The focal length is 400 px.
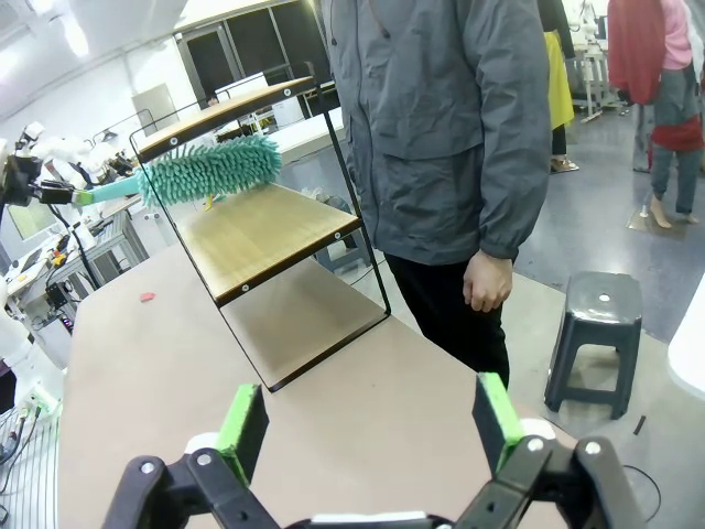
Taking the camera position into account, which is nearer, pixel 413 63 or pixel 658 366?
pixel 413 63

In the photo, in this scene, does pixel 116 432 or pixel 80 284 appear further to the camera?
pixel 80 284

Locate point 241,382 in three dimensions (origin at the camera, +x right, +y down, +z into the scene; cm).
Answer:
(-16.1, 15.7, 54.3)

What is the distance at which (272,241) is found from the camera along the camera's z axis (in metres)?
0.509

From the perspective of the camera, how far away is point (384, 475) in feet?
1.202

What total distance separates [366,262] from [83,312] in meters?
1.781

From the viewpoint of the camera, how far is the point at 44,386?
792mm

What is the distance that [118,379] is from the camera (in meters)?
0.632

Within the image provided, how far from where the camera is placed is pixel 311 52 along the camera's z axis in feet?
22.163

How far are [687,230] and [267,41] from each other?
696.7cm

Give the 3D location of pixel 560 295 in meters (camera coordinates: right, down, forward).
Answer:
(0.947, 0.098, 1.649)

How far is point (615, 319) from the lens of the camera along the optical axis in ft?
3.132

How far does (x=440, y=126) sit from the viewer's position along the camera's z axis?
56.1cm

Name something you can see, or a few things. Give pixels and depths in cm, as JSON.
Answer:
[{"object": "dark stool", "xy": [599, 315], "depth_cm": 98.6}]

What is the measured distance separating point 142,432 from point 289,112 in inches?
226.73

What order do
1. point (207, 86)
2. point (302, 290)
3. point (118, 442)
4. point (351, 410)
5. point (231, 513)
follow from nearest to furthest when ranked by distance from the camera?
1. point (231, 513)
2. point (351, 410)
3. point (118, 442)
4. point (302, 290)
5. point (207, 86)

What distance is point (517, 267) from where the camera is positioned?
6.288ft

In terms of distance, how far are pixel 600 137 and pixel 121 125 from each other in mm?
6092
